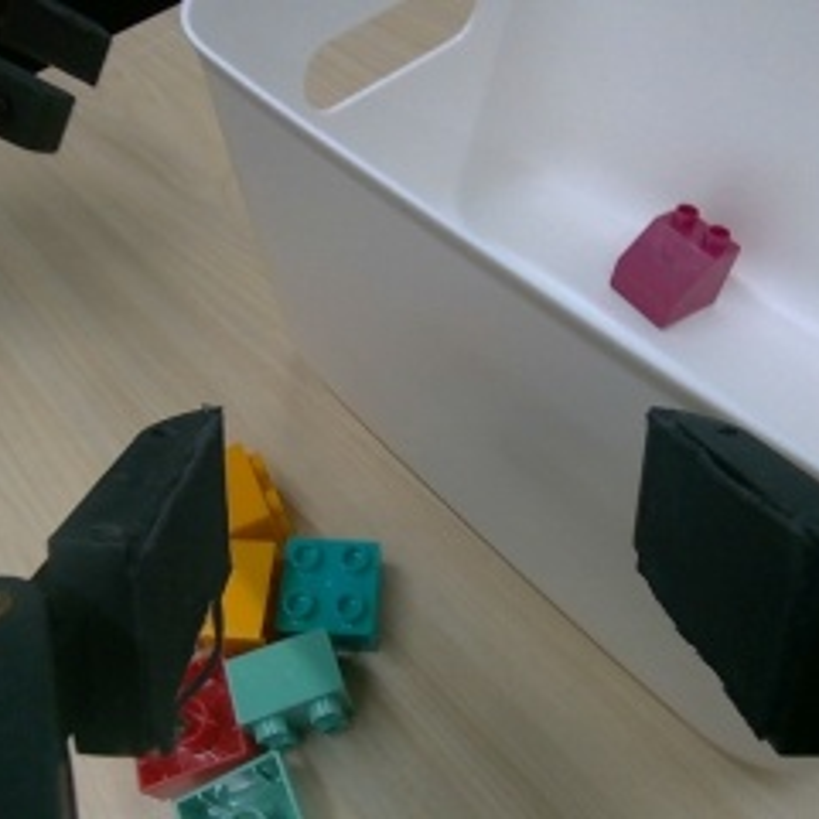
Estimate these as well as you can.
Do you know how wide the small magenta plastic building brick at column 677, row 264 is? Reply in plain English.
About 3.9 centimeters.
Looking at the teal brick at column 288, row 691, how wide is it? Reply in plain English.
Around 3.0 centimeters across.
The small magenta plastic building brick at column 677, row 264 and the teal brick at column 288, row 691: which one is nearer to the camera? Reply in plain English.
The closer one is the teal brick.
